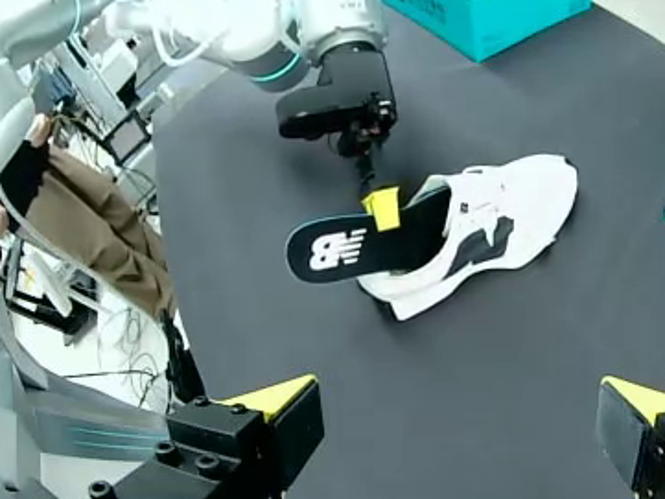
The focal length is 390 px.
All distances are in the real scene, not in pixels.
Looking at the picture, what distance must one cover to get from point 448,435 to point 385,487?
10.1 cm

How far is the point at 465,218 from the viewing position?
0.379 meters

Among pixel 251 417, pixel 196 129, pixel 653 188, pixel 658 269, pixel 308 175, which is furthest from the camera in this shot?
pixel 196 129

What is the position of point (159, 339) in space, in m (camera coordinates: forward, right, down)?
(1.726, -0.874, 0.419)

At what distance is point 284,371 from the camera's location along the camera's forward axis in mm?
503

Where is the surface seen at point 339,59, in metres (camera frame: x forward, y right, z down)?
(0.349, -0.003, -0.183)

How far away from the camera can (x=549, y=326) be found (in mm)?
377

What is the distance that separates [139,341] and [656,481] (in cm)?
212.0

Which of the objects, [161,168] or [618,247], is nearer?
[618,247]

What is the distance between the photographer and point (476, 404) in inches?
15.07

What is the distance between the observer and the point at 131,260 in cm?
148.3

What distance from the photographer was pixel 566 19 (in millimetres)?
542

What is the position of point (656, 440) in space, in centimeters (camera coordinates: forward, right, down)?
(5.6, 6.7, 4.5)

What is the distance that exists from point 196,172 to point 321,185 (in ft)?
1.061

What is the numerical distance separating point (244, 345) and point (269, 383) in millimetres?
72

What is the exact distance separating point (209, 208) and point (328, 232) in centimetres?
40.7

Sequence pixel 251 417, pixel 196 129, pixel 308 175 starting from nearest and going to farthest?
pixel 251 417 → pixel 308 175 → pixel 196 129

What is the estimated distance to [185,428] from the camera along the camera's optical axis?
0.254 feet

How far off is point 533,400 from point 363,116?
345 millimetres

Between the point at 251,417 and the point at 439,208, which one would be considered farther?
the point at 439,208

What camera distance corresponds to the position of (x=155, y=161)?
0.870 meters

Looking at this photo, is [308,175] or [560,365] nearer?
[560,365]

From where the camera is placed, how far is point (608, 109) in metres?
0.439
